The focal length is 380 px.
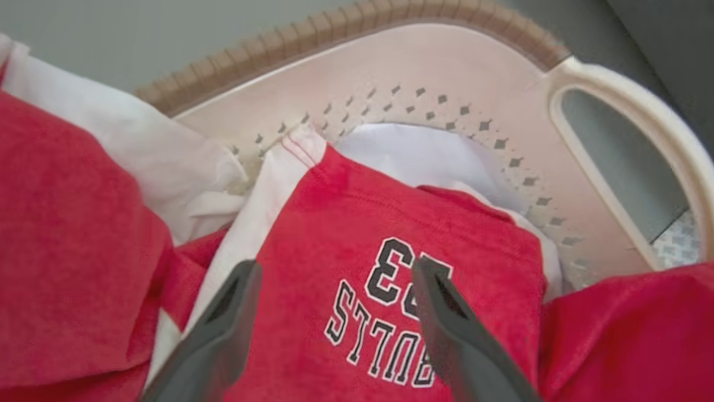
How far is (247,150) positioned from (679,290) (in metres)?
0.182

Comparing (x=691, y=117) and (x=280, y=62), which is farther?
(x=691, y=117)

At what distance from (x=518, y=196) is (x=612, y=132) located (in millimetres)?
201

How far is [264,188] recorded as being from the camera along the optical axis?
170 millimetres

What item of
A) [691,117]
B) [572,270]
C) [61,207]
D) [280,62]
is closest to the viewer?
[61,207]

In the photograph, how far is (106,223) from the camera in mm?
112

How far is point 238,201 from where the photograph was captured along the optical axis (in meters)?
0.175

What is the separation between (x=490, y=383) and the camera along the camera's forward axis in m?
0.068

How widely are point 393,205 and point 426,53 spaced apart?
75mm

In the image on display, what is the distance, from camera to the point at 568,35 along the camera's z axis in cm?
36.4

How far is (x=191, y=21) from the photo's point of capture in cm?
29.5

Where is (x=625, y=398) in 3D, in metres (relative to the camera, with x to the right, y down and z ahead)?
(0.101, 0.074, 0.136)

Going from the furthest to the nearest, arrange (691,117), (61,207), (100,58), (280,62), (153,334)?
(691,117)
(100,58)
(280,62)
(153,334)
(61,207)

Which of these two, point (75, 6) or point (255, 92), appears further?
point (75, 6)

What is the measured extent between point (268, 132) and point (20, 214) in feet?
0.368

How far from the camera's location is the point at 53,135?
0.097m

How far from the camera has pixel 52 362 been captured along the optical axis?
0.316 ft

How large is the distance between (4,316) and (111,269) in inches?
1.22

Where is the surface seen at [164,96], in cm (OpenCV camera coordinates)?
(-6.8, -3.7, 13.1)

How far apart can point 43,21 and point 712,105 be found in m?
0.528

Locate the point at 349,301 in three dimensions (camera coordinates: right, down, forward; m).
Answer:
(-0.003, 0.043, 0.155)

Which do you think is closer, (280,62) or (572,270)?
(280,62)

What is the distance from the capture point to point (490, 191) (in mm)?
226
